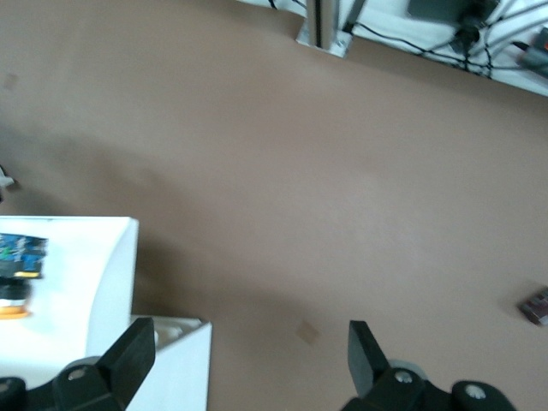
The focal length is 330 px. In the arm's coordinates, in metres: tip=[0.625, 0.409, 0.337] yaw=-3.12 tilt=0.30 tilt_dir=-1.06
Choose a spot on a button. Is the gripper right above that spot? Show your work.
Button: pixel (14, 312)
Where the gripper would land: (300, 280)
Gap right in the image: about -0.268 m
Gap up in the image: about -0.016 m
Image right, in the arm's axes = (cos(yaw), sin(yaw)) = (cos(-3.12), sin(-3.12)) = (-1.000, -0.022)
Image up, in the arm's axes = (-sin(yaw), cos(yaw)) = (0.022, -1.000)
Move = gap right * image right + gap up * image up = -0.268 * (-1.000, -0.022) + (-0.016) * (0.022, -1.000) = (0.268, 0.022) m
New position = tip + move = (0.625, 0.409) + (0.268, 0.022) = (0.893, 0.431) m
Distance to move = sqrt(0.268^2 + 0.022^2) = 0.269 m
Lined up (within 0.02 m)? 0.269 >= 0.02, so no
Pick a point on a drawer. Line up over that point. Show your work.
Drawer: pixel (81, 282)
Where the gripper would land: (300, 280)
Gap right in the image: about -0.197 m
Gap up in the image: about 0.011 m
Image right, in the arm's axes = (cos(yaw), sin(yaw)) = (cos(-3.12), sin(-3.12)) = (-1.000, -0.022)
Image up, in the arm's axes = (-sin(yaw), cos(yaw)) = (0.022, -1.000)
Move = gap right * image right + gap up * image up = -0.197 * (-1.000, -0.022) + 0.011 * (0.022, -1.000) = (0.197, -0.007) m
New position = tip + move = (0.625, 0.409) + (0.197, -0.007) = (0.822, 0.402) m
Distance to move = sqrt(0.197^2 + (-0.007)^2) = 0.197 m
Already lined up (within 0.02 m)? 0.197 >= 0.02, so no
